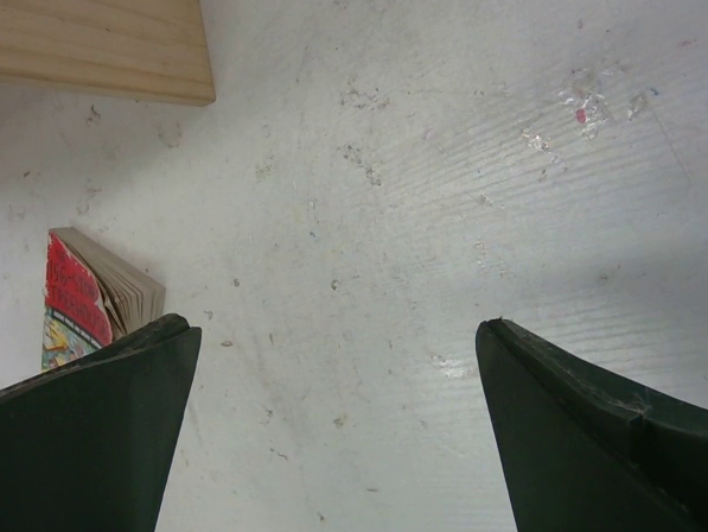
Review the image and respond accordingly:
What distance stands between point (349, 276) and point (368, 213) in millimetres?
37

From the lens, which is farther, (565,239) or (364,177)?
(364,177)

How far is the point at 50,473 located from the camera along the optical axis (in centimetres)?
7.6

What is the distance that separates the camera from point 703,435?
0.065 metres

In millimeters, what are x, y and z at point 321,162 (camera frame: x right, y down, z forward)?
(-18, -57, 283)

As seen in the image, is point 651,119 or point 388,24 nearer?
point 651,119

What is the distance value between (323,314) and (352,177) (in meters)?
0.080

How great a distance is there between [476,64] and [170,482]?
1.244ft

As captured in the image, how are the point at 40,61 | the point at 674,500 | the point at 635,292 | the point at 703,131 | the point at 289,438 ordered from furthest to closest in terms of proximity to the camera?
the point at 289,438 > the point at 40,61 > the point at 635,292 > the point at 703,131 > the point at 674,500

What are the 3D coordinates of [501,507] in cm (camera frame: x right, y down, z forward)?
(7.3, 12.0, 25.6)

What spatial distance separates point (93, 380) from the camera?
0.093 m

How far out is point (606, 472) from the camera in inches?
3.11

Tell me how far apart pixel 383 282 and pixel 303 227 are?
0.059 metres

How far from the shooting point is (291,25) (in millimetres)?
280

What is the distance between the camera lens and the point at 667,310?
20.4 cm

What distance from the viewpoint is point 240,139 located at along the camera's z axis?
1.028 feet

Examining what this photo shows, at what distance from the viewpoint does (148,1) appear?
28.2 centimetres

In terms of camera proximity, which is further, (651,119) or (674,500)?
(651,119)

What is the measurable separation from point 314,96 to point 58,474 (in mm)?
237

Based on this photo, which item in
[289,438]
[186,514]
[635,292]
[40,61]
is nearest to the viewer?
[635,292]

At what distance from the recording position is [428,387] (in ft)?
0.879

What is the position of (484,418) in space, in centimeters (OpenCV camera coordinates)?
(6.4, 7.5, 25.3)

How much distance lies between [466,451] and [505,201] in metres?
0.127
